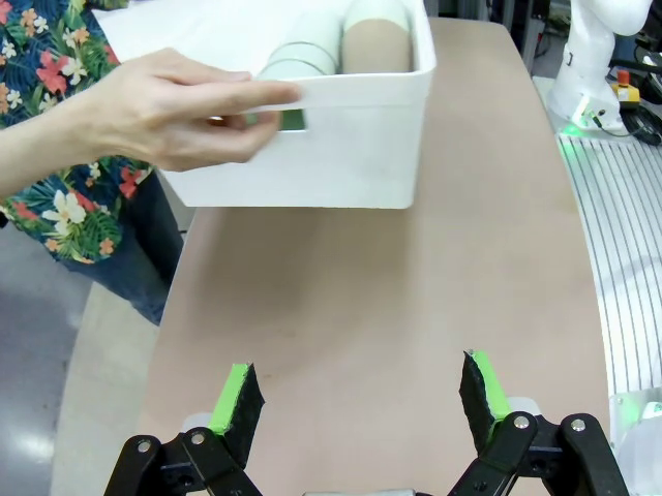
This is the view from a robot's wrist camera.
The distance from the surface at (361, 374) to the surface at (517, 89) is 625 millimeters.
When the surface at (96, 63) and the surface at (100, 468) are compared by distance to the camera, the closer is the surface at (96, 63).
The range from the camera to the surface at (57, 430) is 1302 millimeters.
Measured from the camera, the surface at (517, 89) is 642 millimeters away.
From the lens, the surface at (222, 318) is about 480 millimeters away.
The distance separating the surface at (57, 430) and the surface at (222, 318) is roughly 1619 millimeters.
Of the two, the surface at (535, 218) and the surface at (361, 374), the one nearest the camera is the surface at (361, 374).
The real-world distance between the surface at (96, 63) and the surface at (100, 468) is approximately 1558 millimeters.
